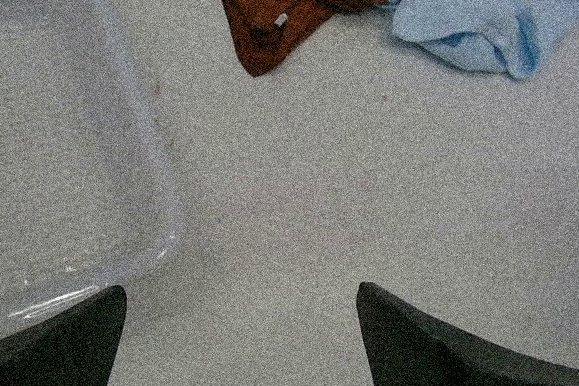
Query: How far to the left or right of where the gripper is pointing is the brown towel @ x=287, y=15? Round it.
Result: 4 centimetres to the right
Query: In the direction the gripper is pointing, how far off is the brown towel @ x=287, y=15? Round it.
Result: about 39 centimetres
